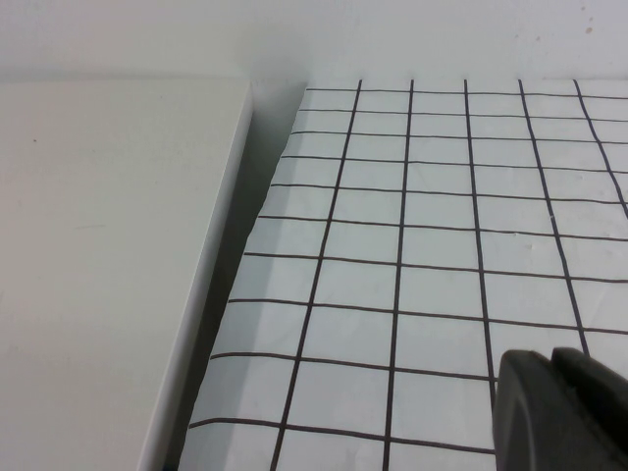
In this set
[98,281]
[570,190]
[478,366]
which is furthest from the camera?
[570,190]

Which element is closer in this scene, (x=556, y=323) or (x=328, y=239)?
(x=556, y=323)

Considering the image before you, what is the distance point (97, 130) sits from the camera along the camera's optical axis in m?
0.525

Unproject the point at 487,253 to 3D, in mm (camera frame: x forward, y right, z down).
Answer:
(371, 108, 10)

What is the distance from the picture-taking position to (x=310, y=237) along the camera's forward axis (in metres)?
0.391

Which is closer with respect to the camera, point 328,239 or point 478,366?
point 478,366

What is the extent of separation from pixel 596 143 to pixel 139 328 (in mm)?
367

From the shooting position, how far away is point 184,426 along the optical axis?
1.029 feet

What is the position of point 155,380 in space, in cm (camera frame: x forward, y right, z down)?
(30.7, -8.3, 7.4)

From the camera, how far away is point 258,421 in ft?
0.928

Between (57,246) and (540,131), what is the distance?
37.9 centimetres

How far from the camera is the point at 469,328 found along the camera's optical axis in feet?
1.063

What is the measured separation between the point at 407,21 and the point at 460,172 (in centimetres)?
17.3

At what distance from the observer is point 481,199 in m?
0.417

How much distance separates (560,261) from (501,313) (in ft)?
0.204

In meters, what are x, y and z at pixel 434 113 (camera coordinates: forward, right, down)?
(0.517, 0.104, -0.110)

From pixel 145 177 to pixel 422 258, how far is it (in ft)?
0.749

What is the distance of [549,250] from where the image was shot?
371mm

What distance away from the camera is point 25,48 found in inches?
23.33

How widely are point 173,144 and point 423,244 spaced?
0.786 ft

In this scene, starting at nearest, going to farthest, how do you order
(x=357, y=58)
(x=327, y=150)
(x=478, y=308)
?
(x=478, y=308)
(x=327, y=150)
(x=357, y=58)

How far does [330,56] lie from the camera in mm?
563

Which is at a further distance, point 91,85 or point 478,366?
point 91,85
